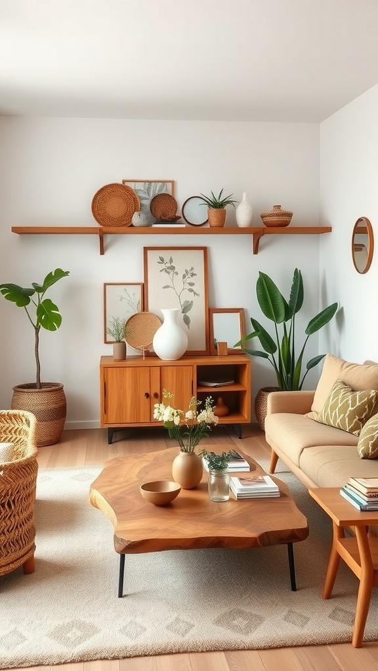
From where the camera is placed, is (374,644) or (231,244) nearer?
(374,644)

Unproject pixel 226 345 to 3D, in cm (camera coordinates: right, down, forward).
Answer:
(32, 8, 514)

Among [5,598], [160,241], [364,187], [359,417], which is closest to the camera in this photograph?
[5,598]

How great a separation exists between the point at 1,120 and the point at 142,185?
1245mm

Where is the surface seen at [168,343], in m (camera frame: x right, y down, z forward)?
(-0.16, 0.06, 4.82)

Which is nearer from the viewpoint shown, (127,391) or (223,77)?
(223,77)

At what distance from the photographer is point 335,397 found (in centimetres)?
359

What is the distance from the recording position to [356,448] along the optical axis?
3.21 metres

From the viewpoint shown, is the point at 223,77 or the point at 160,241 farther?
the point at 160,241

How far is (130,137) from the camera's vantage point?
508cm

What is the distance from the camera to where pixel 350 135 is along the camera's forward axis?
182 inches

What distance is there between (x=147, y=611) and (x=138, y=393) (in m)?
2.46

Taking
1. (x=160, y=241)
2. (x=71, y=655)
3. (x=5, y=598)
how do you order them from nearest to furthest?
(x=71, y=655) < (x=5, y=598) < (x=160, y=241)

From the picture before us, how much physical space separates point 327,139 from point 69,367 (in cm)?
291

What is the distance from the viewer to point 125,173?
5098mm

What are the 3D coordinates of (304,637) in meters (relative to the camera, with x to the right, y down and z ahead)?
(0.42, 1.11, 2.23)

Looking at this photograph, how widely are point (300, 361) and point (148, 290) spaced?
140cm

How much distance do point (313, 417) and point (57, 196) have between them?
2789mm

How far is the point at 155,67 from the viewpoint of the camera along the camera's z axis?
3.78 meters

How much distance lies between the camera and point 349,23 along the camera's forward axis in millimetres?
3139

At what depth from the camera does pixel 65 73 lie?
390 cm

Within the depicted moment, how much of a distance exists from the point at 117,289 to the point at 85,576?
2882 mm

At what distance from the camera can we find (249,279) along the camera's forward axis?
5.32 metres
